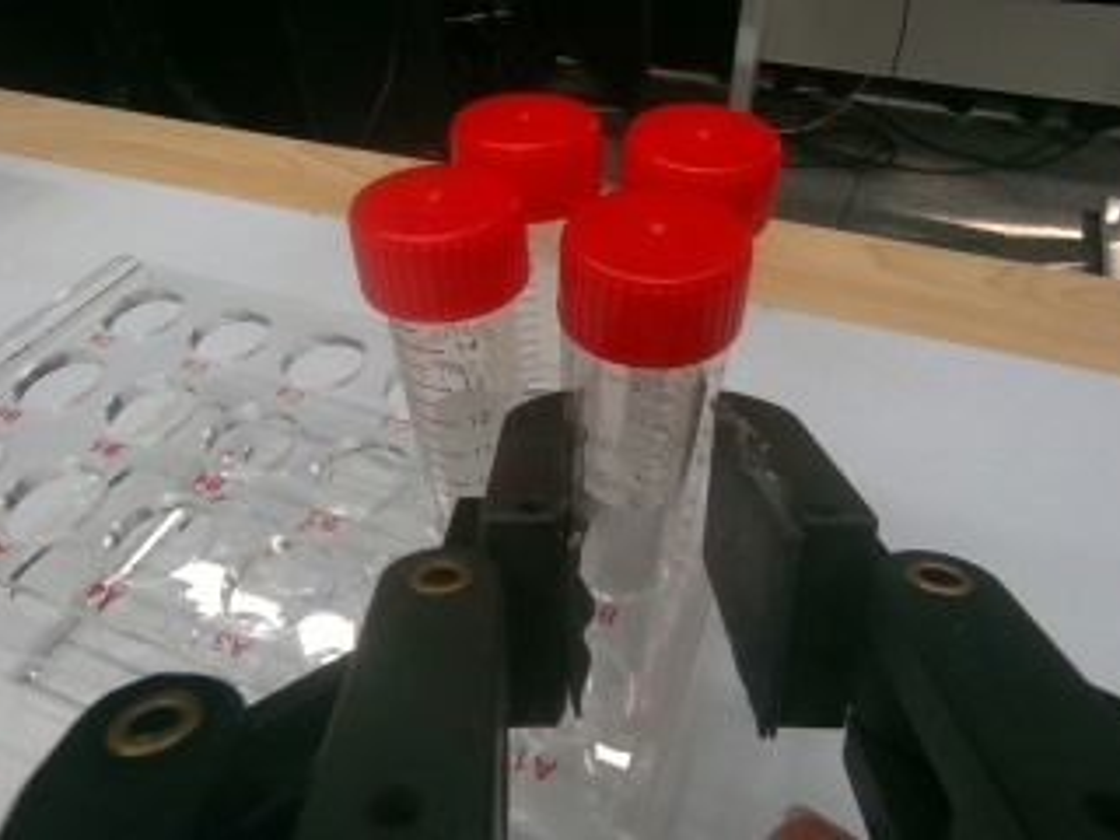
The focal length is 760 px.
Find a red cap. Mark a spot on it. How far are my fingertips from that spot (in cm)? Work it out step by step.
Where the fingertips would meet: at (629, 463), depth ≈ 11.2 cm
Red cap: at (439, 239), depth ≈ 8.4 cm
Ahead = object depth - fingertip depth = 8.4 - 11.2 = -2.8 cm
Right of the fingertips ≈ -2.3 cm
Down from the fingertips ≈ -2.6 cm
Total distance = √(ahead² + right² + down²) = √((-2.8)² + (-2.3)² + (-2.6)²) = 4.5 cm
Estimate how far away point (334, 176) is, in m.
0.407
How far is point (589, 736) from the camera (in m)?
0.084
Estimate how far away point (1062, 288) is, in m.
0.321
